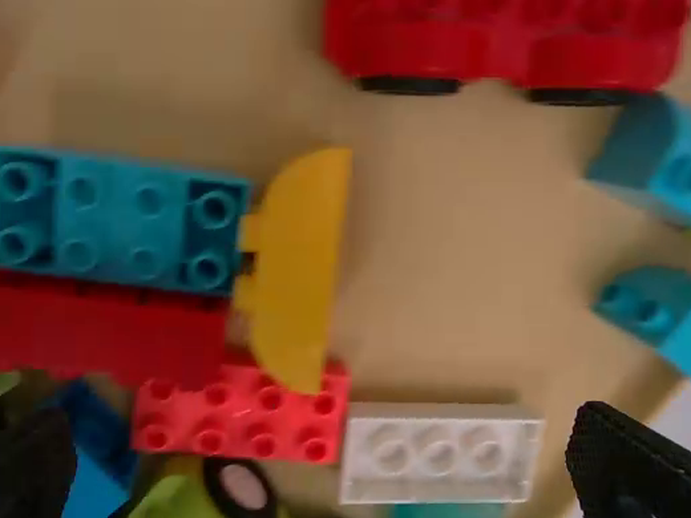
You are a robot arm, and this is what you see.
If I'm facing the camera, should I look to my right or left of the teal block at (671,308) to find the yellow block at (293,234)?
right
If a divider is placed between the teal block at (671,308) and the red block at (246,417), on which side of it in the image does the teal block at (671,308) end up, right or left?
right
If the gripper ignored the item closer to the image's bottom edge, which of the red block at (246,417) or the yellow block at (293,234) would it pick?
the yellow block
